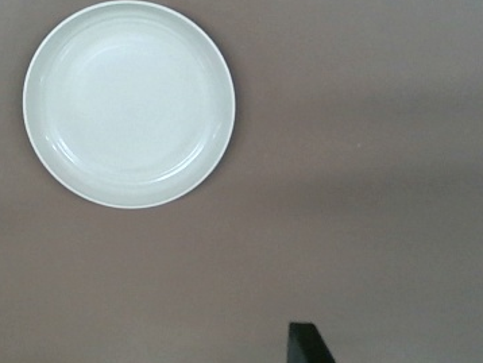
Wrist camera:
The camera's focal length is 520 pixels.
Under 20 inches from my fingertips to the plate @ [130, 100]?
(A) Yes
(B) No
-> A
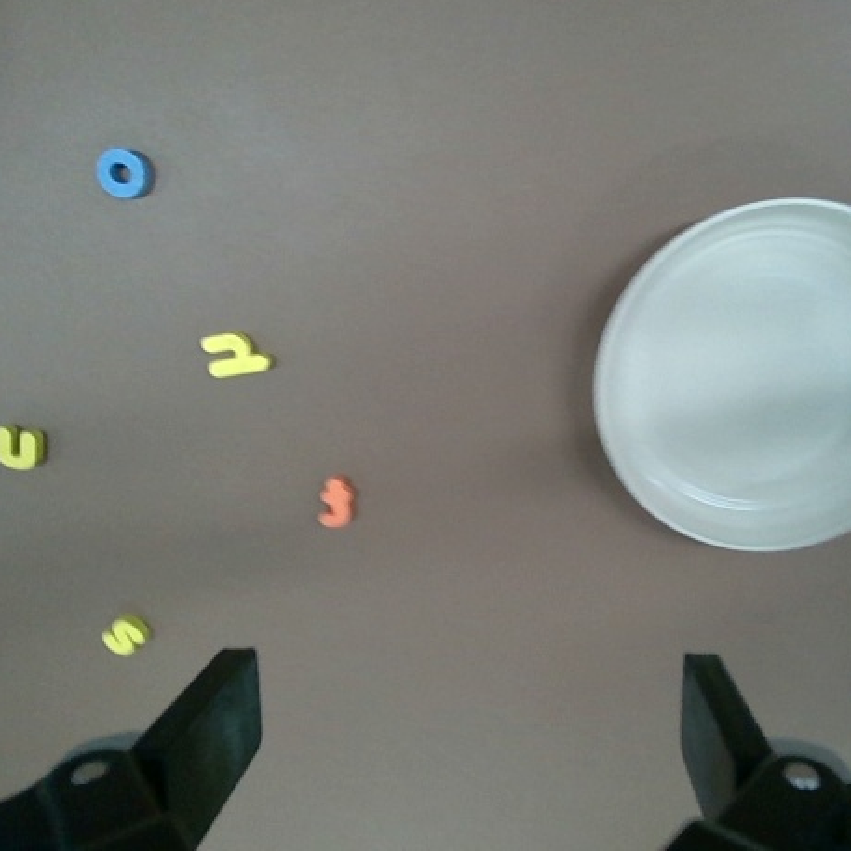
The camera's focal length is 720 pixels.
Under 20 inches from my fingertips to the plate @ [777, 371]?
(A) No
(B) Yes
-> B
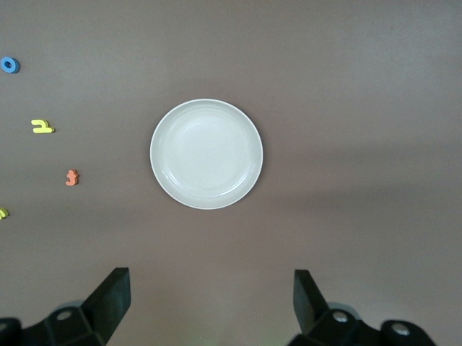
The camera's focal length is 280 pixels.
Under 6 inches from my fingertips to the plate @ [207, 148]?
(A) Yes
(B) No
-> B
